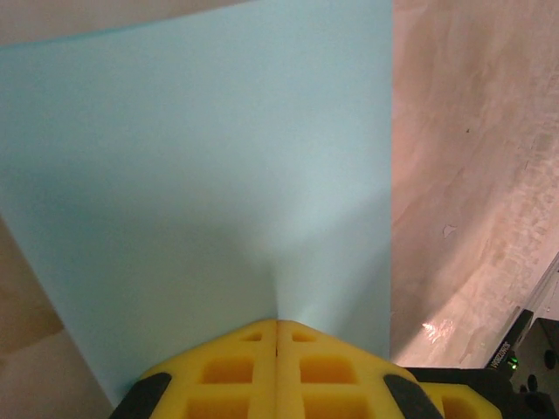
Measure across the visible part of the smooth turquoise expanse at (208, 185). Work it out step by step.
Real span ≈ 6.6 cm
Edges: (180, 18), (233, 327)
Apparent span = sqrt((233 - 180)^2 + (327 - 18)^2) = 314 px
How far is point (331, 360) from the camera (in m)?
0.072
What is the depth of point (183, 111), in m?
0.060
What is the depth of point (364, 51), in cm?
8.7
